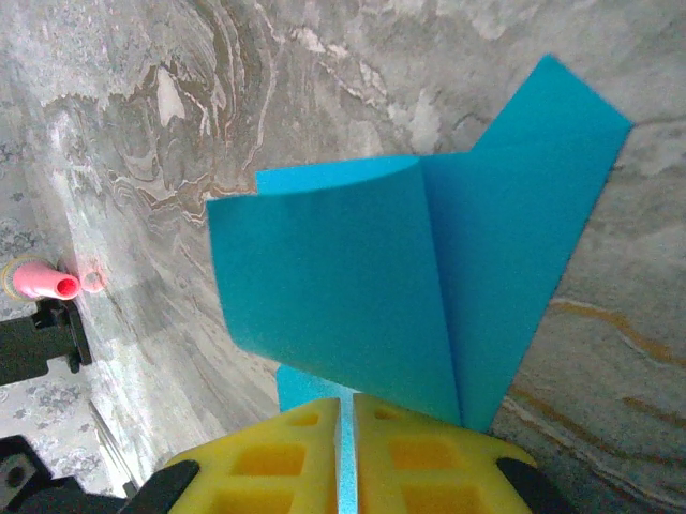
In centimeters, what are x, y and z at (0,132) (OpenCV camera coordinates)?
(-43.7, -15.9, 52.7)

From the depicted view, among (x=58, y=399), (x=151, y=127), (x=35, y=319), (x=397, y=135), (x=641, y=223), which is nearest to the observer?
(x=641, y=223)

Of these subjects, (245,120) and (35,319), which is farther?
(35,319)

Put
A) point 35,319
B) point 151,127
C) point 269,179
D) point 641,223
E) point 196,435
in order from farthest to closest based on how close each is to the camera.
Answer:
point 35,319 > point 196,435 > point 151,127 > point 269,179 > point 641,223

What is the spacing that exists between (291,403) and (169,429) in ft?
0.578

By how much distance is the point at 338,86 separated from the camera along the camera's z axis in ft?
0.256

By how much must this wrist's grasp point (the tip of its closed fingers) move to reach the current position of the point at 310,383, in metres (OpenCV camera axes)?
(-0.010, -0.004, 0.012)

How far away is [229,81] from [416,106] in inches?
2.37

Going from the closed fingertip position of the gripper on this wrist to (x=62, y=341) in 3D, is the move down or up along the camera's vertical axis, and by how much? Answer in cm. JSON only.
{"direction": "down", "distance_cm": 5.3}

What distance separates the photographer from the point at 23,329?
421 mm

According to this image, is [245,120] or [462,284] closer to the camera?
[462,284]

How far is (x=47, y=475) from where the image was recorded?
146 millimetres

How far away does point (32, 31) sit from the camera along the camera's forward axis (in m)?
0.273

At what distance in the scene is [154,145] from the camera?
15.6cm

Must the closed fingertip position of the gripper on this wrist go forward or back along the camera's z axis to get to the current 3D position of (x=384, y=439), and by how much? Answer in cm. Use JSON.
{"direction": "back", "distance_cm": 2.3}

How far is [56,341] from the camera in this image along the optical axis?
17.20 inches

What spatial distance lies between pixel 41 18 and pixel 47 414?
55.5 cm

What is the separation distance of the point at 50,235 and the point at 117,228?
30.2 cm

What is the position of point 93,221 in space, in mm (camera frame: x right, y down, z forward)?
(-164, -24, 271)

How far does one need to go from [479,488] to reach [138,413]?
0.332m

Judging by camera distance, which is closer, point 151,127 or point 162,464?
point 151,127

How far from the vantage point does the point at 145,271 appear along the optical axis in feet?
0.682

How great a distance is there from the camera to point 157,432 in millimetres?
284

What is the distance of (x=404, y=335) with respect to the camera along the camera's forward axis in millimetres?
77

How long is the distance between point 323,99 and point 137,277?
180mm

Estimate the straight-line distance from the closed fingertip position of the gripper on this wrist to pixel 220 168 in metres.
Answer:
0.077

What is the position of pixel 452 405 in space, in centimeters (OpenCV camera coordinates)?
(1.9, 2.6, 7.2)
